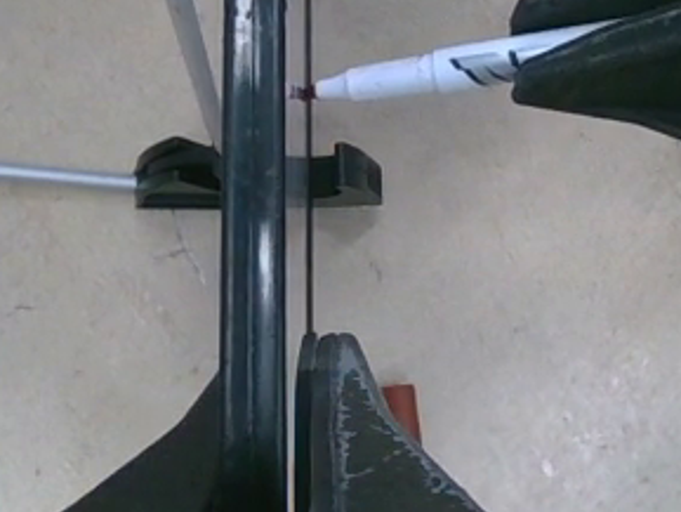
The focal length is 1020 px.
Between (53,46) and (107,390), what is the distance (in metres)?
0.105

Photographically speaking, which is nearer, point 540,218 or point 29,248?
point 29,248

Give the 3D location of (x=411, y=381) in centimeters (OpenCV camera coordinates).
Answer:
(2.2, 3.9, 31.9)

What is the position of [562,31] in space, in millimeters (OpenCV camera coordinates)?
(48, -48, 214)

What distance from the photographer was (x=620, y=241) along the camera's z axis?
13.56 inches

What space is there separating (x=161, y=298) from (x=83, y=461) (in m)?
0.051

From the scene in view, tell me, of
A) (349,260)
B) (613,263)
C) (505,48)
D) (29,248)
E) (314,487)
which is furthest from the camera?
(613,263)

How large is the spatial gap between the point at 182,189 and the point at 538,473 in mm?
143

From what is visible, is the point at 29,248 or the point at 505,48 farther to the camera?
the point at 29,248

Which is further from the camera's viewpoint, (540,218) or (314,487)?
(540,218)

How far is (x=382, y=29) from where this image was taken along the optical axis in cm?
33.5

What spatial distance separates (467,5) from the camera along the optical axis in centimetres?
34.5

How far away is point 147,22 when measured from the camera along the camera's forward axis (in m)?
0.316

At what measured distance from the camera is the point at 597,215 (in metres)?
0.344

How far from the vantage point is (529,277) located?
0.334 metres

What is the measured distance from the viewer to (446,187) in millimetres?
332

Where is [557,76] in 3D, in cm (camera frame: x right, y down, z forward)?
(4.4, -3.7, 20.5)

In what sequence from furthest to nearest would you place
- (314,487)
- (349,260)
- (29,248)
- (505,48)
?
(349,260) → (29,248) → (505,48) → (314,487)

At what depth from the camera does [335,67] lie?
32.9 centimetres

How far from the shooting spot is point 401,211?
327mm

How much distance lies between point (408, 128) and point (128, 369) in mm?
117

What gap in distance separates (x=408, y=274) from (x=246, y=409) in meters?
0.227
